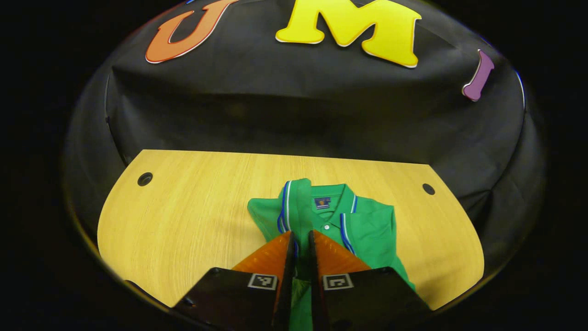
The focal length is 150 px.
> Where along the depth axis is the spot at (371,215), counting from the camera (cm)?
25.6 cm
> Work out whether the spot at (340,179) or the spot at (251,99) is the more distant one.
the spot at (340,179)
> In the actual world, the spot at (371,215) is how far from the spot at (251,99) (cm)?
38.1 cm
